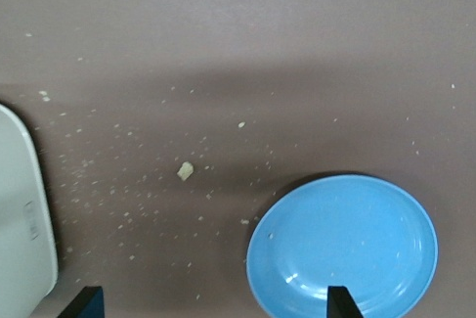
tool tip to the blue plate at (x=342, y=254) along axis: 243 millimeters
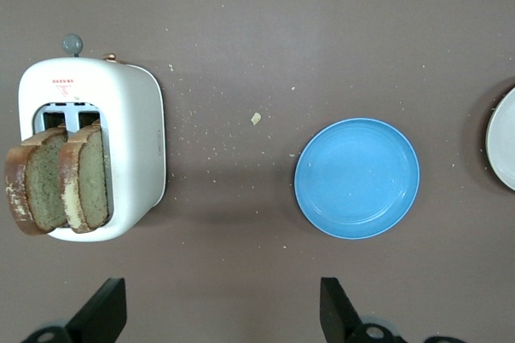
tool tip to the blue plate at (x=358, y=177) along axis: 377 millimeters
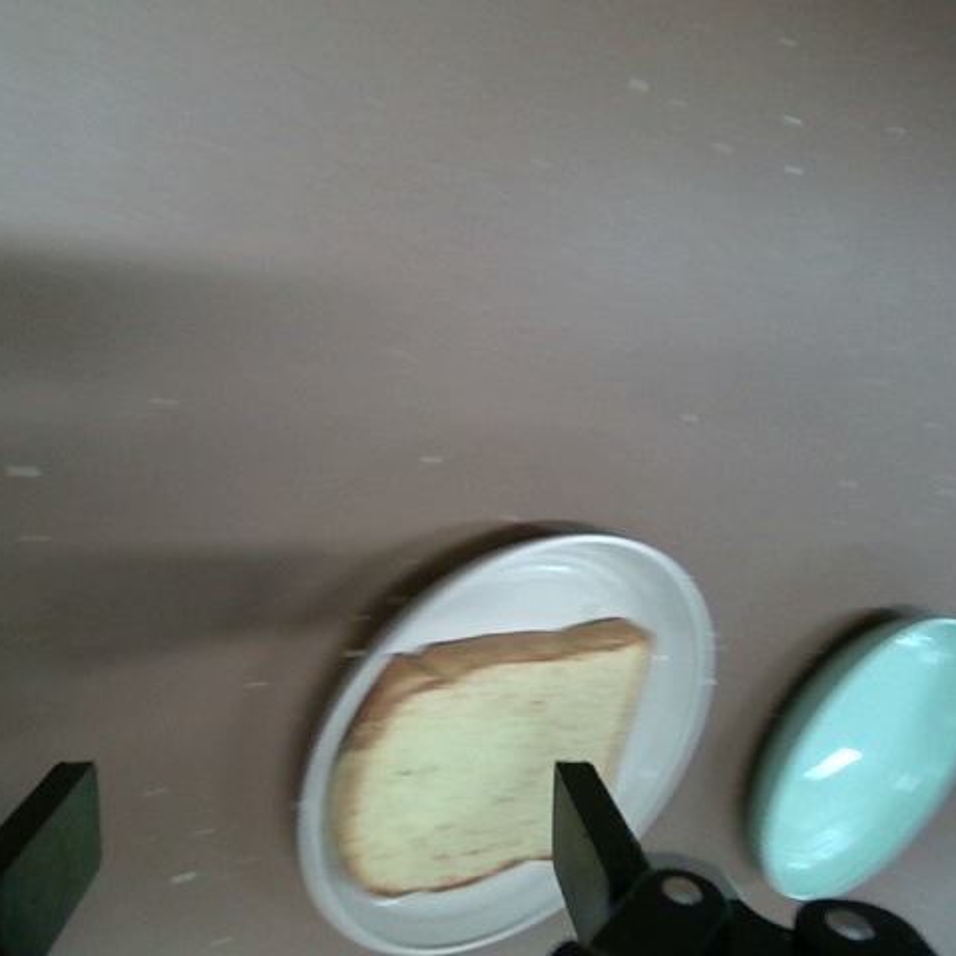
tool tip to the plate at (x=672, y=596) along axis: 174 millimeters
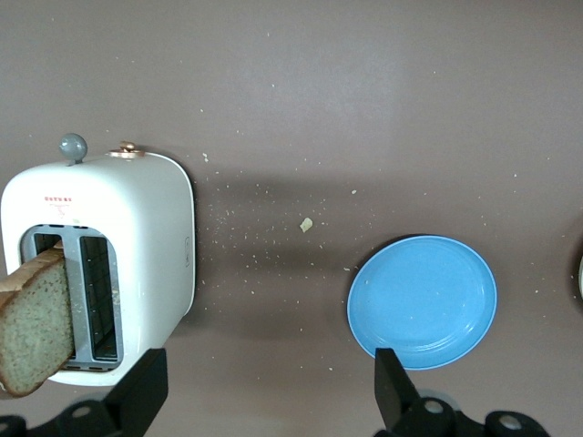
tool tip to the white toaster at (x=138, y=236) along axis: 156 millimeters
